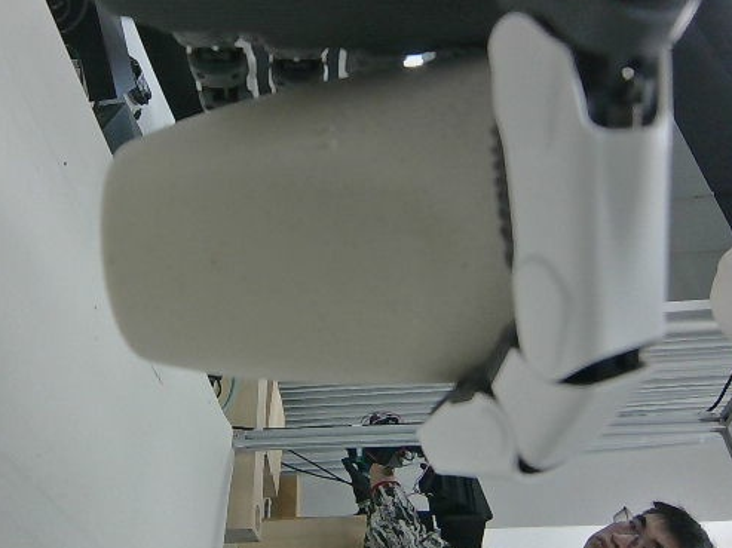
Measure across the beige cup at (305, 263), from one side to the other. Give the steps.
Physical span ≈ 5.0 cm
Opposite edges: (288, 93), (318, 384)
Span in the image = √((318 - 288)² + (384 - 93)²) = 293 px
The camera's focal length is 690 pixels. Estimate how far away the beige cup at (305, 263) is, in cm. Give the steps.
Depth = focal length × physical span / span in the image = 690 × 5.0 / 293 = 11.8 cm
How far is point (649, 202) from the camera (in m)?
0.08
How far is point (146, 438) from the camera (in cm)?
84.1
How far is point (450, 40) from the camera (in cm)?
9.6
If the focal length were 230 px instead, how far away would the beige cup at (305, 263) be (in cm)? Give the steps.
Depth = focal length × physical span / span in the image = 230 × 5.0 / 293 = 3.9 cm
